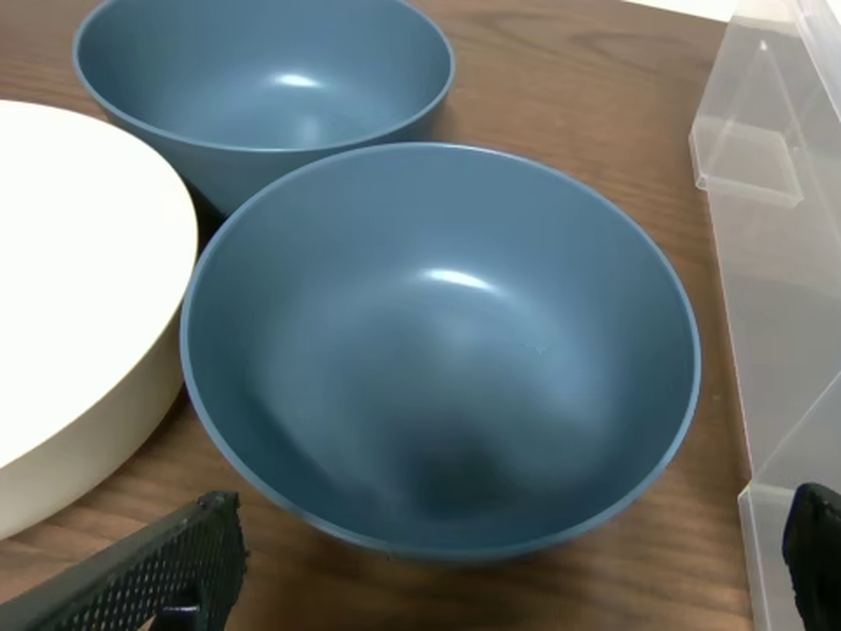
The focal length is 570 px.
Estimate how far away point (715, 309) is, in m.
0.296
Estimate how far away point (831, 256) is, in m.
0.186
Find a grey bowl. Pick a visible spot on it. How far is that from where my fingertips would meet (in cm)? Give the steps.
Where the fingertips would meet: at (496, 517), depth ≈ 9.5 cm
Grey bowl: at (442, 368), depth ≈ 24.7 cm
Ahead = object depth - fingertip depth = 24.7 - 9.5 = 15.2 cm
Right of the fingertips ≈ -2.5 cm
Down from the fingertips ≈ -1.1 cm
Straight-line distance = √(ahead² + right² + down²) = √(15.2² + (-2.5)² + (-1.1)²) = 15.4 cm
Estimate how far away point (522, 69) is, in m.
0.420
